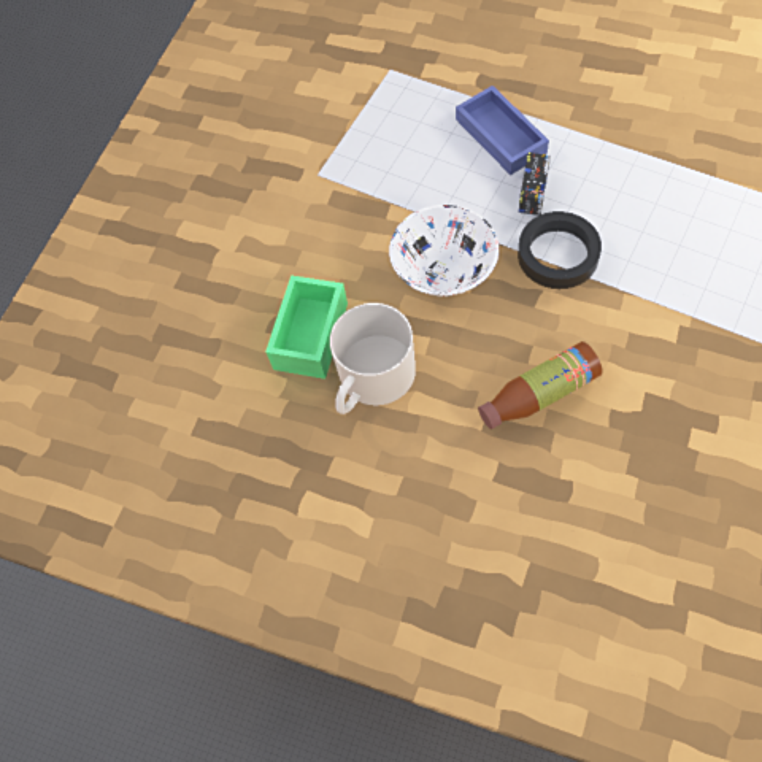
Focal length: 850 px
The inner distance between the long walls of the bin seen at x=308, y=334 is 5 cm.
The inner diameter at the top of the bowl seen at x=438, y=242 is 13 cm.
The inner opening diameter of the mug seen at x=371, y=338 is 9 cm.
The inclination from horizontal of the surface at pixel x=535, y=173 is 0 degrees.
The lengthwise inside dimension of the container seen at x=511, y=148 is 11 cm.
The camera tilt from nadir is 27 degrees.
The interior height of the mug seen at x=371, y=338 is 7 cm.
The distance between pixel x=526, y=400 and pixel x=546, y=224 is 27 cm.
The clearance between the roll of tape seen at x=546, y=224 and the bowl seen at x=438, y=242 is 4 cm.
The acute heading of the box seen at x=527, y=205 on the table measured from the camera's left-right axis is 77 degrees.
